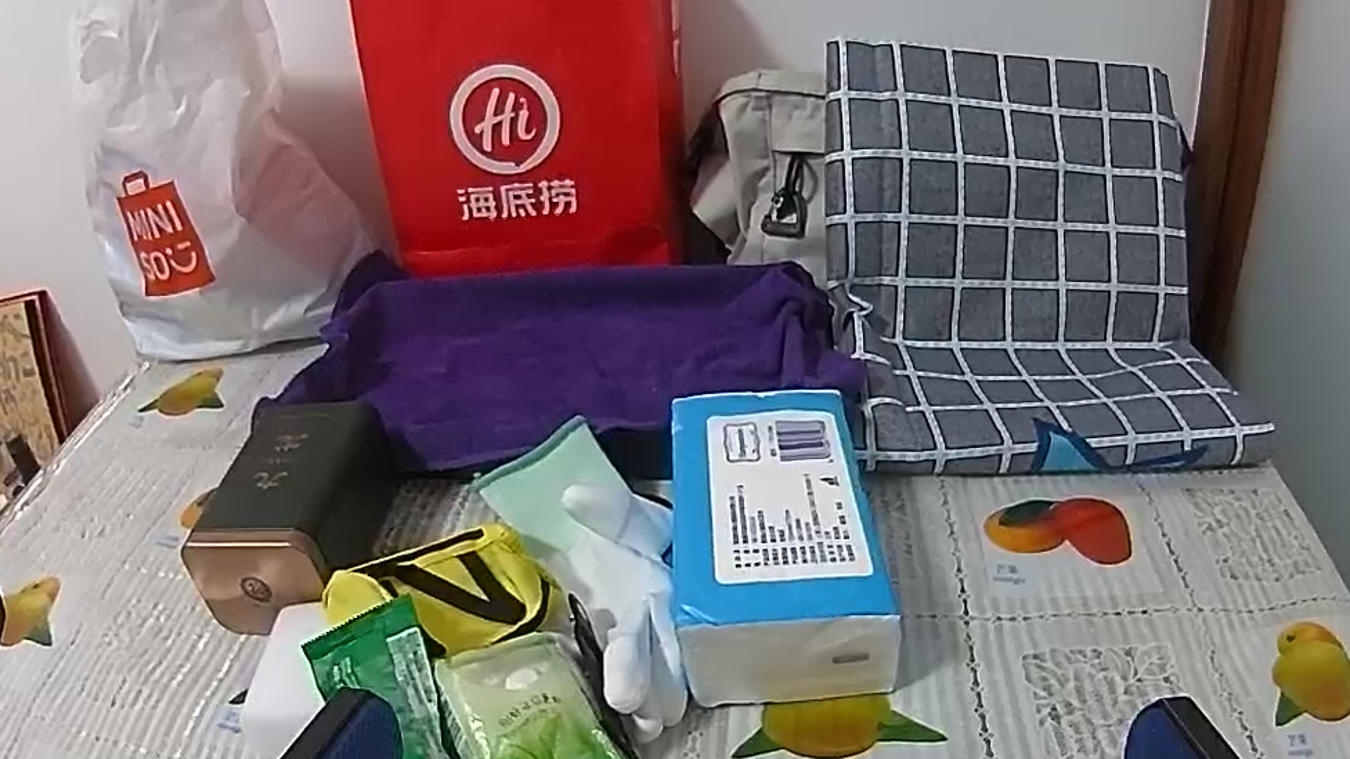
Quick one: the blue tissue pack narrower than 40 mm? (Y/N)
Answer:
N
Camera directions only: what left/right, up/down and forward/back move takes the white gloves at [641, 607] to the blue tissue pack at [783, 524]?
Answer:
Right: 63 mm, up: 38 mm, back: 8 mm
